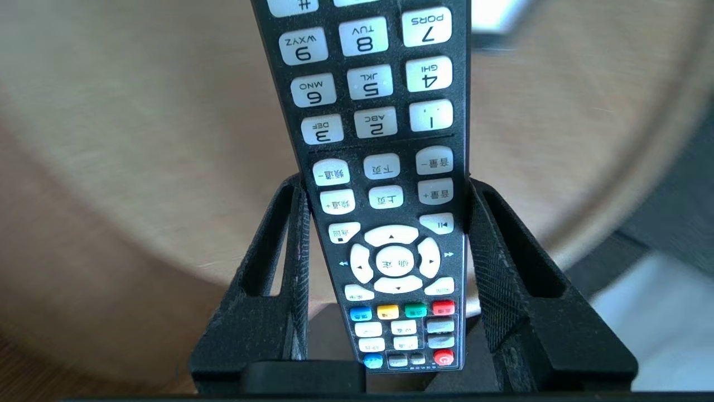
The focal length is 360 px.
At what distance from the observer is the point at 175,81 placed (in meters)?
0.188

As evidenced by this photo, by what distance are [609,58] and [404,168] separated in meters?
0.190

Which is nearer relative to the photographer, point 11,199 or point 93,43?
point 93,43

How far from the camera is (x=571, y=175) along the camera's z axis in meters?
0.222

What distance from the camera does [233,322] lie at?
0.069 meters

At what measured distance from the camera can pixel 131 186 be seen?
0.651 feet

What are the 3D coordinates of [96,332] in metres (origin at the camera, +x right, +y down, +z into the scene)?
(-0.229, 0.113, 0.309)

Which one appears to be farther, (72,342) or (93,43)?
(72,342)

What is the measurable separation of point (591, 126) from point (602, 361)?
200mm

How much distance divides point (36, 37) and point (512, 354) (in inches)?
9.77

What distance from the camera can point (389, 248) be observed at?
0.113m

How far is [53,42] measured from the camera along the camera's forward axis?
0.179 meters

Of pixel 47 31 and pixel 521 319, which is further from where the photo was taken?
pixel 47 31

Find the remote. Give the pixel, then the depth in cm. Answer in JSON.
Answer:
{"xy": [380, 111], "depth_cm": 9.5}

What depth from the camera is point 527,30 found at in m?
0.201

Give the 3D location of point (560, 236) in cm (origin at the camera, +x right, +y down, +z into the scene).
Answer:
(12.9, 2.1, 22.7)

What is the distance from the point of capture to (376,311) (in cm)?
12.4

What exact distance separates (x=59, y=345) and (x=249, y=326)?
355mm
